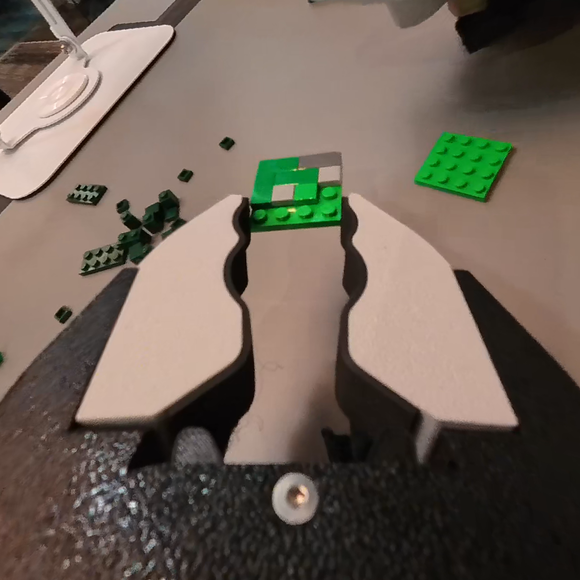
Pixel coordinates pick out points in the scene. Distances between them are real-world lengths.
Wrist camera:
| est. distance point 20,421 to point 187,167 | 21.5 centimetres. |
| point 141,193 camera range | 25.8 centimetres. |
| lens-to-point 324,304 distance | 17.3 centimetres. |
